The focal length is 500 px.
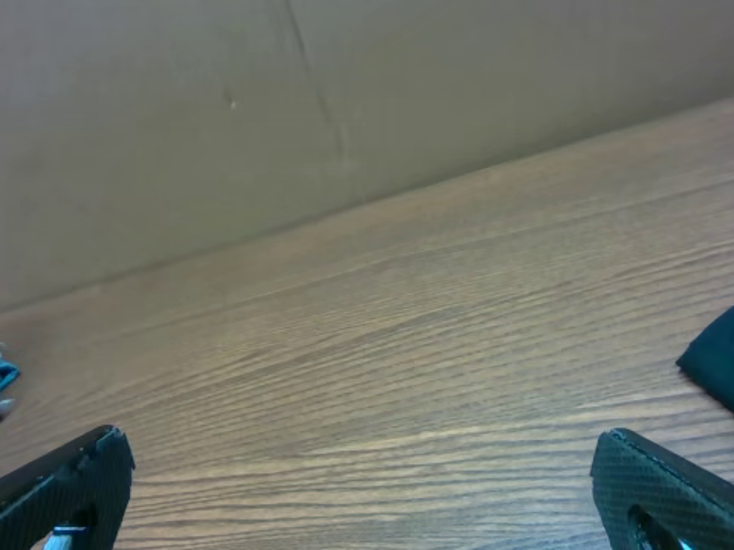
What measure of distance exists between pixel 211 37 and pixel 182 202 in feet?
0.713

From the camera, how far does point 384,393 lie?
1.156 feet

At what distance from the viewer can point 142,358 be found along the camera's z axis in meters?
0.510

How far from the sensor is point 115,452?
3.51 inches

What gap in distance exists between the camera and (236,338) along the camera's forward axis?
48.1 centimetres

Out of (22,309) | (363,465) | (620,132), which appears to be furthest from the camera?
(22,309)

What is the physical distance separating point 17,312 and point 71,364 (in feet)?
0.982

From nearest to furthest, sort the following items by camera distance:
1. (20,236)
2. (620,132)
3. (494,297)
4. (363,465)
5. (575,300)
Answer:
1. (363,465)
2. (575,300)
3. (494,297)
4. (620,132)
5. (20,236)

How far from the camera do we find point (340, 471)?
12.16 inches

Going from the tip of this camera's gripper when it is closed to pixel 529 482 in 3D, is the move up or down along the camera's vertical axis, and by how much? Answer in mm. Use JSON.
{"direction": "down", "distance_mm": 75}

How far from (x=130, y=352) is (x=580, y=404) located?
451 millimetres

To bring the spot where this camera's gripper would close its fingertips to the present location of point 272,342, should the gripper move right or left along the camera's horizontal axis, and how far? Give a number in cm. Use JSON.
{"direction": "left", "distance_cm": 8.4}

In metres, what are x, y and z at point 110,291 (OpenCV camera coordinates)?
(-0.365, 0.023, 0.699)

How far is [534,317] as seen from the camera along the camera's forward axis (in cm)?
36.4

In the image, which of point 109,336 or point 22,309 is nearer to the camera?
point 109,336

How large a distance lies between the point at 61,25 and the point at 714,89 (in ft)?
2.328

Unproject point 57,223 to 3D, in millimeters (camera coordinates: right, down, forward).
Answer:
(-431, -71, 681)

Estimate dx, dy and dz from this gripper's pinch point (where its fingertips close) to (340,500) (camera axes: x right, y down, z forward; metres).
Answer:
(-0.014, 0.099, 0.197)

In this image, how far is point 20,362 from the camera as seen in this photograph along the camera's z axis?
0.605 m

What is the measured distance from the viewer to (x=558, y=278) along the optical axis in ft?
1.275

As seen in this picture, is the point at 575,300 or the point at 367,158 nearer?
the point at 575,300

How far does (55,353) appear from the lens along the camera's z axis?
595mm

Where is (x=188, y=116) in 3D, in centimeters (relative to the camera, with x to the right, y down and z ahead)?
(-20.9, -18.6, 57.8)

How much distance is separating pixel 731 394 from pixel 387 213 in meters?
0.402

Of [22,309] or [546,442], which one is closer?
[546,442]

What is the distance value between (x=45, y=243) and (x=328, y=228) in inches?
16.64

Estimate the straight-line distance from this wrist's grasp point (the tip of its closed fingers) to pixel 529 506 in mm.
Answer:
196
